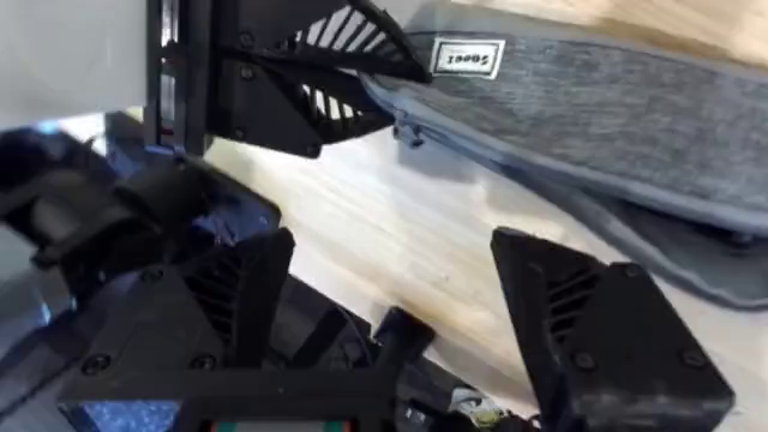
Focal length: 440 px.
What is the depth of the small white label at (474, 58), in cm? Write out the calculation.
Real size ≈ 3.6 cm
Endpoints: (432, 57), (501, 59)
Size in the image = √((501 - 432)² + (59 - 57)²) = 69 px
Depth = focal length × real size / size in the image = 440 × 3.6 / 69 = 23.0 cm
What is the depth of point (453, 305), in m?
0.369
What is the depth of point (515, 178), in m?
0.193
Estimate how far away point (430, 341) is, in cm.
39.4
